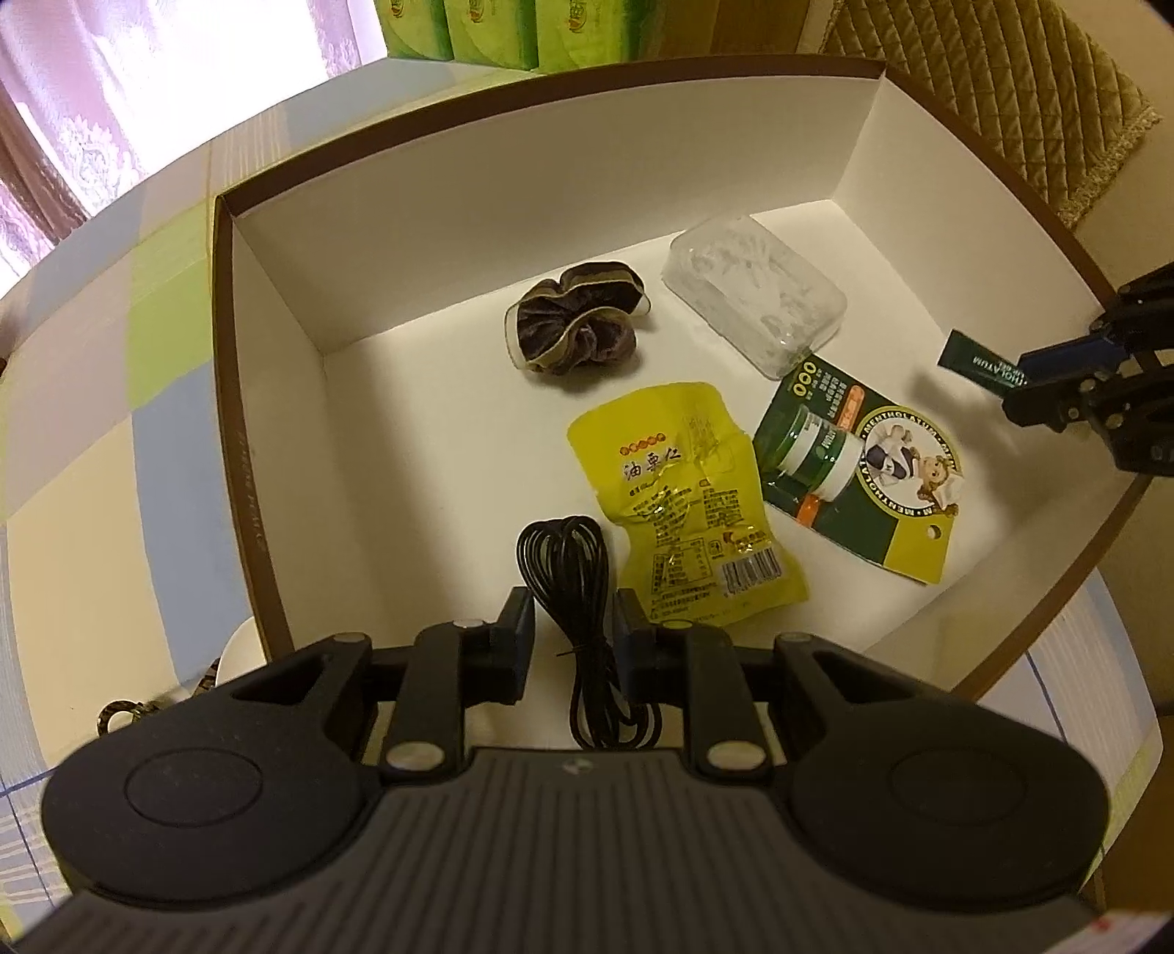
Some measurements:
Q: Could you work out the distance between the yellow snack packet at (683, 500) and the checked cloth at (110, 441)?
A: 32.1 centimetres
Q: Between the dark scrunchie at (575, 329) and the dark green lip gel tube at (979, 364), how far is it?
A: 17.5 centimetres
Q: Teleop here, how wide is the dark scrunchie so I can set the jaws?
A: 4.1 centimetres
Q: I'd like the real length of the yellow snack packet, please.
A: 10.3 centimetres
